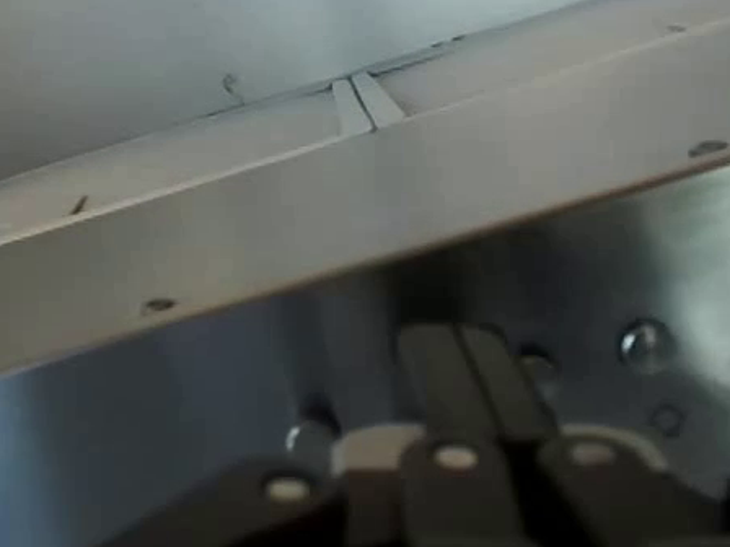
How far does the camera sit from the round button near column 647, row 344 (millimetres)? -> 185 mm
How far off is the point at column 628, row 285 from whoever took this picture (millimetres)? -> 184 mm
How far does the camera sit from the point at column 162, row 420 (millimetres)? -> 186 mm
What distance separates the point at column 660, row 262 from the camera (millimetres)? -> 183 mm
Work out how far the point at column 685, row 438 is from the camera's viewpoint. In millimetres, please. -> 189 mm
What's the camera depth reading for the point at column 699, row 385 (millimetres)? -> 188 mm
